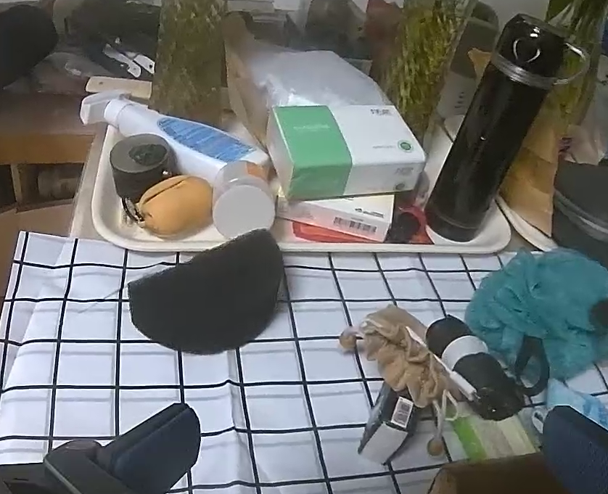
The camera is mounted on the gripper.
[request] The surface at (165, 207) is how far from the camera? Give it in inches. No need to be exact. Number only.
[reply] 18
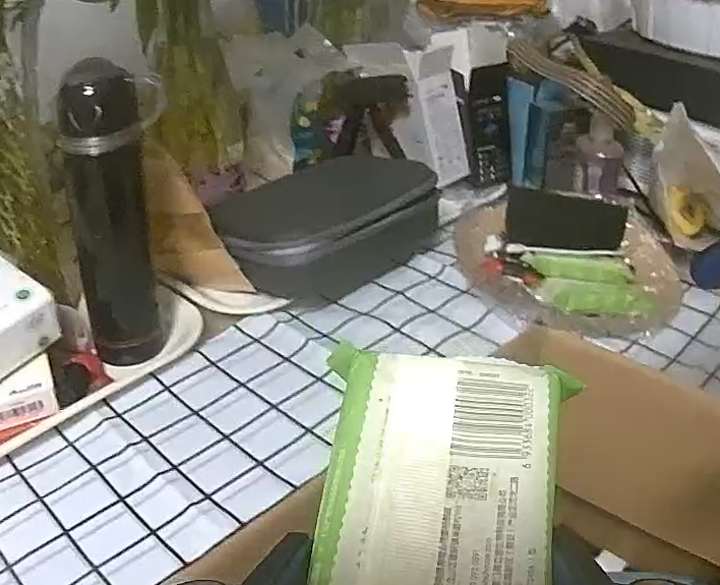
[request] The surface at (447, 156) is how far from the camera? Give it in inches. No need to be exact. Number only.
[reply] 34
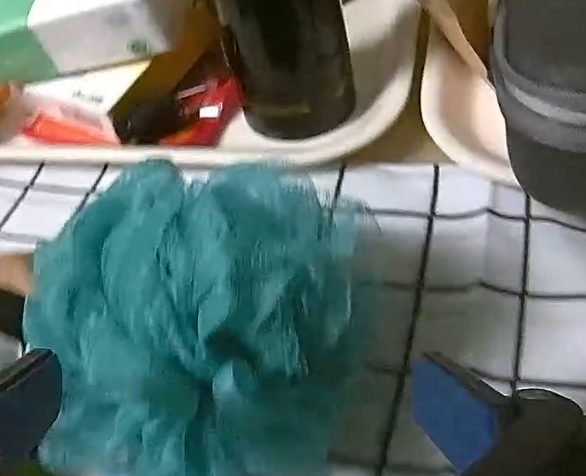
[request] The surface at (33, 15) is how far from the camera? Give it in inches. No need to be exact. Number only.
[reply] 13
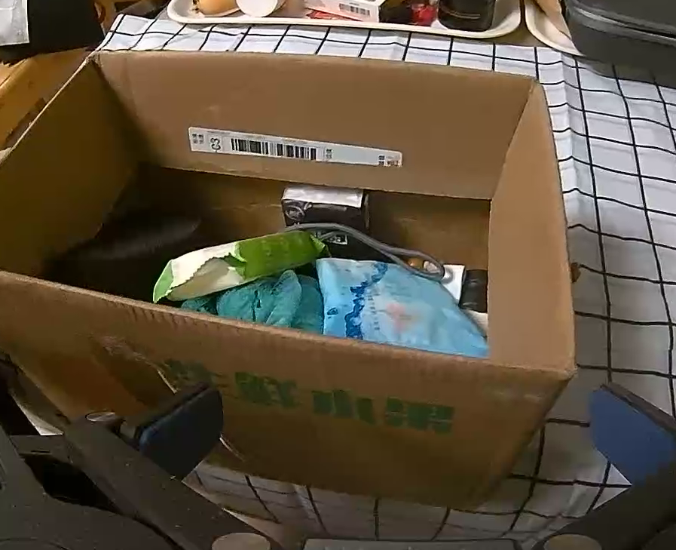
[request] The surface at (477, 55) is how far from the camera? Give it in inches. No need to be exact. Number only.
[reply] 22
